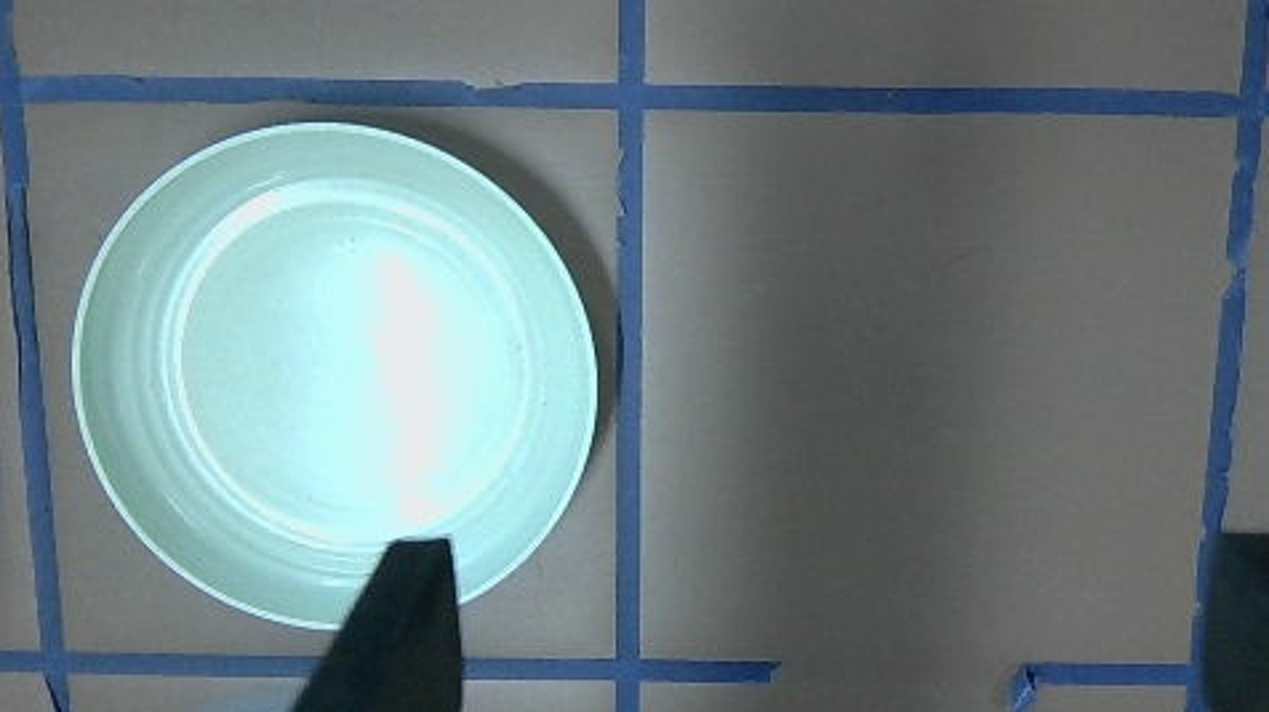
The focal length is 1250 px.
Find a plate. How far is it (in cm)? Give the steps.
Pixel: (334, 342)
Endpoints: (79, 423), (586, 318)
Apparent size = √((586 - 79)² + (423 - 318)²) = 518 px
Physical size ≈ 19.9 cm
Depth = focal length · physical size / apparent size = 1250 · 19.9 / 518 = 48.0 cm
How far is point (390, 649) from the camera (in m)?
0.120
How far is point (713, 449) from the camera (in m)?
0.500
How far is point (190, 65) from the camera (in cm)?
47.3
